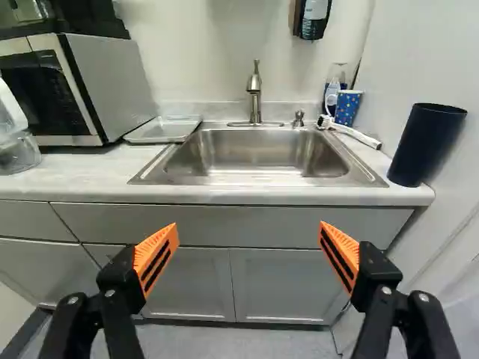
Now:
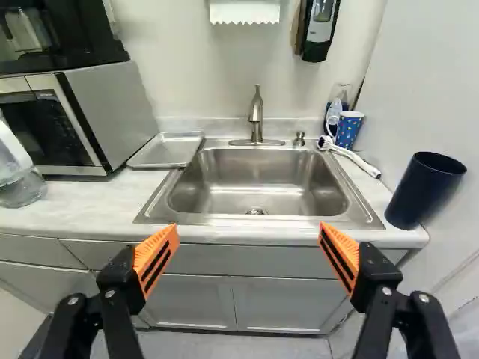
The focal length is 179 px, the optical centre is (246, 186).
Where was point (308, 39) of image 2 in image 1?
[305, 16]
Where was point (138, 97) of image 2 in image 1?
[137, 77]
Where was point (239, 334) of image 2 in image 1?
[238, 326]
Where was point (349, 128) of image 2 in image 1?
[348, 105]
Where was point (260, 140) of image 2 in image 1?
[259, 121]
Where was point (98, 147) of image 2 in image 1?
[95, 114]
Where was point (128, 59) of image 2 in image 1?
[128, 38]
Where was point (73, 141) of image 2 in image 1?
[70, 108]
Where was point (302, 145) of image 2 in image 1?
[301, 126]
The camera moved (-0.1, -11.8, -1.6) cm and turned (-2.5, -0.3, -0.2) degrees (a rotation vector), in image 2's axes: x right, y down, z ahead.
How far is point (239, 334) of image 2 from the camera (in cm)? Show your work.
In image 1: (238, 326)
Lens distortion: small
Without the rotation = (238, 326) rotated by (2.5, 0.3, 0.2) degrees = (239, 314)
Shift in y = 314 - 334 = -20 px
Pixels from centre = 314 - 186 = 128 px
Depth = (focal length * move down - pixels from centre * move ahead) / shift = (179 * (-11.8) - 128 * (-1.6)) / (-20) = (-2112.2 - (-204.8)) / (-20) = -1907.4 / (-20) = 95.4 cm
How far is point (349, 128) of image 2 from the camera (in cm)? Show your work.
In image 1: (348, 105)
Lens distortion: small
Without the rotation = (348, 105) rotated by (2.5, 0.3, 0.2) degrees = (352, 95)
Shift in y = 95 - 128 = -33 px
Pixels from centre = 95 - 186 = -91 px
Depth = (focal length * move down - pixels from centre * move ahead) / shift = (179 * (-11.8) - (-91) * (-1.6)) / (-33) = (-2112.2 - 145.6) / (-33) = -2257.8 / (-33) = 68.4 cm
